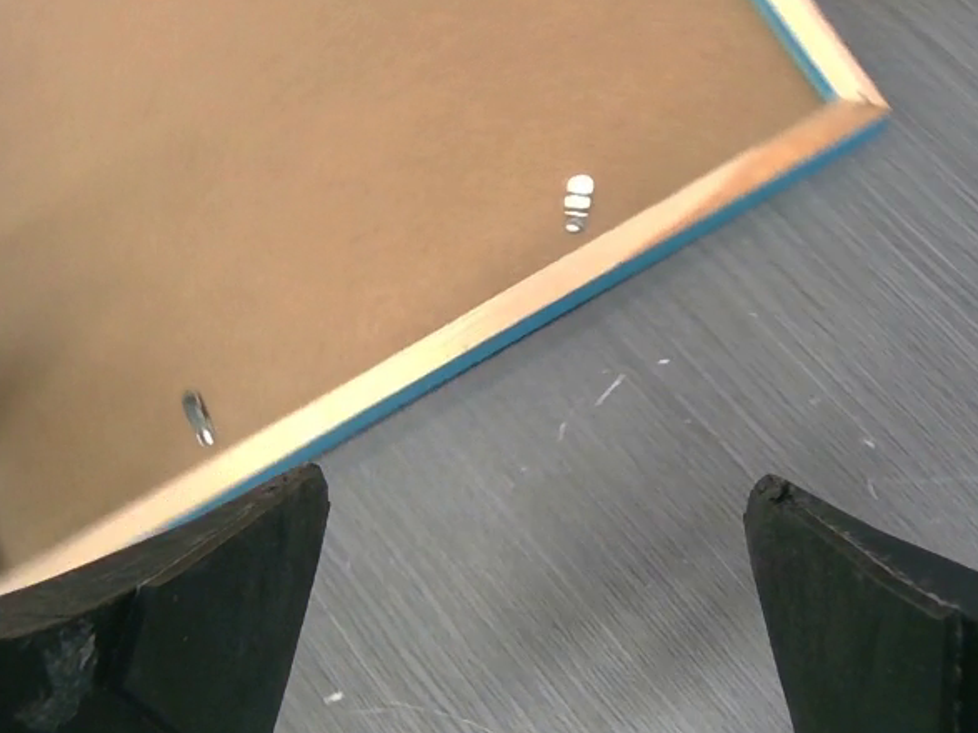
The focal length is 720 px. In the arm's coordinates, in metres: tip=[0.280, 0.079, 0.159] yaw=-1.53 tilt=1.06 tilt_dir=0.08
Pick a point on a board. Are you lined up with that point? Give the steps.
Board: pixel (219, 194)
Spot straight below the gripper: (563, 515)
Gap right in the picture ~ -0.154 m
Gap up in the picture ~ 0.143 m
Picture right, in the arm's axes = (cos(yaw), sin(yaw)) = (cos(-1.53), sin(-1.53)) = (0.041, -0.999)
Picture up, in the arm's axes = (-sin(yaw), cos(yaw)) = (0.999, 0.041)
Move = gap right * picture right + gap up * picture up = -0.154 * (0.041, -0.999) + 0.143 * (0.999, 0.041) = (0.137, 0.160) m
Target = tip + move = (0.280, 0.079) + (0.137, 0.160) = (0.417, 0.239) m
Length of the move = sqrt(0.137**2 + 0.160**2) = 0.211 m
Lined up (within 0.02 m)? 0.211 >= 0.02, so no
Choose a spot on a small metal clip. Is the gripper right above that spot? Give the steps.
Small metal clip: pixel (582, 185)
Spot straight below the gripper: (563, 515)
Gap right in the picture ~ 0.010 m
Gap up in the picture ~ 0.138 m
Picture right, in the arm's axes = (cos(yaw), sin(yaw)) = (cos(-1.53), sin(-1.53)) = (0.041, -0.999)
Picture up, in the arm's axes = (-sin(yaw), cos(yaw)) = (0.999, 0.041)
Move = gap right * picture right + gap up * picture up = 0.010 * (0.041, -0.999) + 0.138 * (0.999, 0.041) = (0.138, -0.004) m
Target = tip + move = (0.280, 0.079) + (0.138, -0.004) = (0.418, 0.075) m
Length of the move = sqrt(0.138**2 + (-0.004)**2) = 0.138 m
Lined up (within 0.02 m)? 0.138 >= 0.02, so no
